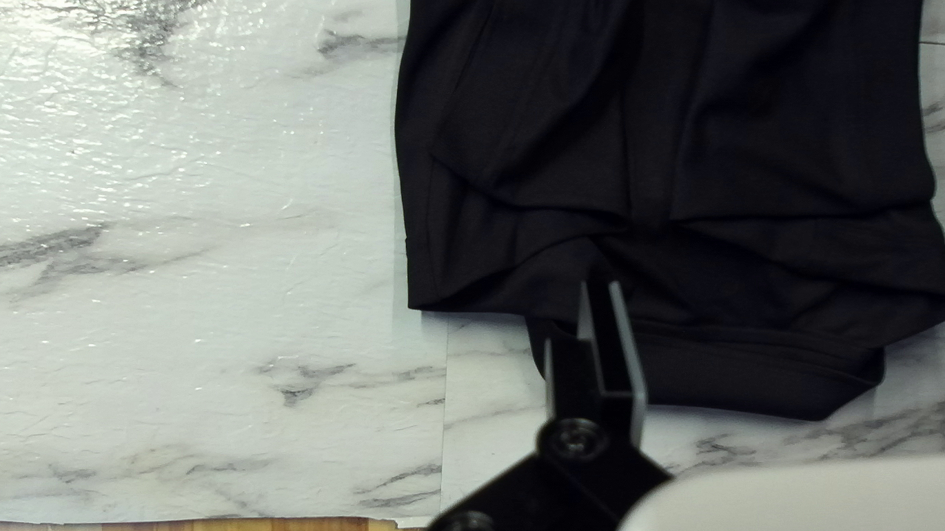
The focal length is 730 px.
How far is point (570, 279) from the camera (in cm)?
35.1
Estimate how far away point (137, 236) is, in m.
0.35
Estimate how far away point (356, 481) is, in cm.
38.8
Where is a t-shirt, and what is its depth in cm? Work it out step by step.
Pixel: (686, 170)
Edges: (398, 169), (930, 169)
Size in the image = 930 - 398 = 532 px
Actual size ≈ 27.7 cm
Depth = focal length · actual size / size in the image = 730 · 27.7 / 532 = 38.0 cm
